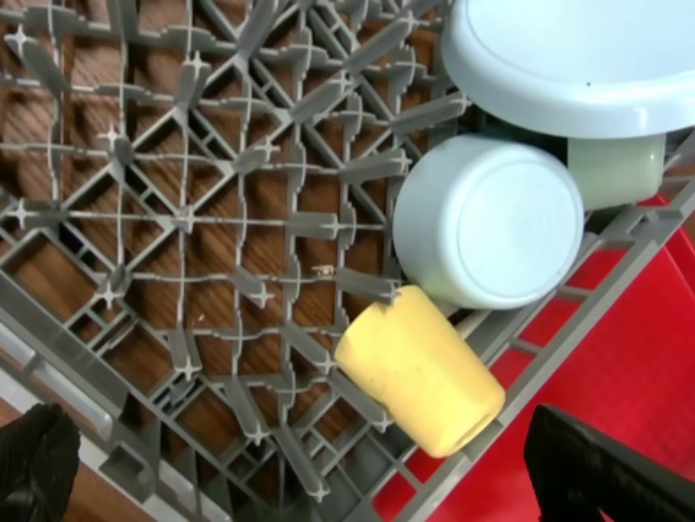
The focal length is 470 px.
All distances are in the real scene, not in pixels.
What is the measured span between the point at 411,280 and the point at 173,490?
0.639 ft

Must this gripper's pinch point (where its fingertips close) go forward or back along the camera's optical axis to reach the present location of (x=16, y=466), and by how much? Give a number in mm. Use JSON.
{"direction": "back", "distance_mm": 23}

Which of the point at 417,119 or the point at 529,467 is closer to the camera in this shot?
the point at 529,467

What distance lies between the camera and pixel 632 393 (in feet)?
1.56

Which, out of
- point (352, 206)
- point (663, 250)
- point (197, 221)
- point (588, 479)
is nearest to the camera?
point (588, 479)

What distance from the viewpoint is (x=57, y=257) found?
0.900 ft

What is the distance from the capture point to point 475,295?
28.8cm

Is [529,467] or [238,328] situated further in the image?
[238,328]

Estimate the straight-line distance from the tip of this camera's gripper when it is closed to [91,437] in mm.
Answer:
182

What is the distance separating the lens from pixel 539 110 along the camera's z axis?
0.26 metres

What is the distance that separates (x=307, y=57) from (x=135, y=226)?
154 mm

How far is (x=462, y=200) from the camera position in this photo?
0.27m

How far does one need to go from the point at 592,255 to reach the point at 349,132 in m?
0.20

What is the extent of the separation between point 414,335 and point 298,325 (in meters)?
0.10

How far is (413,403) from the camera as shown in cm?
27.2

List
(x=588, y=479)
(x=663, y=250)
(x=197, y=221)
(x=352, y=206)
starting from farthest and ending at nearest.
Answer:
(x=663, y=250) → (x=352, y=206) → (x=197, y=221) → (x=588, y=479)

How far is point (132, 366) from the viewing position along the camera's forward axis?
30.0 cm

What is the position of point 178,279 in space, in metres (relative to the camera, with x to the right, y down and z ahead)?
(-0.111, 0.012, 0.299)

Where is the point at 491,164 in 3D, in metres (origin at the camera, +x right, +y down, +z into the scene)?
(0.081, -0.055, 0.275)

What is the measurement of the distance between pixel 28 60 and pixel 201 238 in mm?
139

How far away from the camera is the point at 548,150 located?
0.29 metres

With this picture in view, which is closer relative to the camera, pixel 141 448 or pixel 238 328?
pixel 141 448

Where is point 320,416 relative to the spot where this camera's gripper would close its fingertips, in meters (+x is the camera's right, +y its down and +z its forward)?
(-0.010, 0.081, 0.253)

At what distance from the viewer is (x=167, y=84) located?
29.1 centimetres

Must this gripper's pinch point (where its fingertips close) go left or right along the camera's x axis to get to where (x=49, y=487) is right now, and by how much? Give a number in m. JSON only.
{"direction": "left", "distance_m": 0.045}

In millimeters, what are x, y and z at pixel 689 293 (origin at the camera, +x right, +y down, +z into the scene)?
(333, 32, 489)

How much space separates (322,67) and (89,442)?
0.874 feet
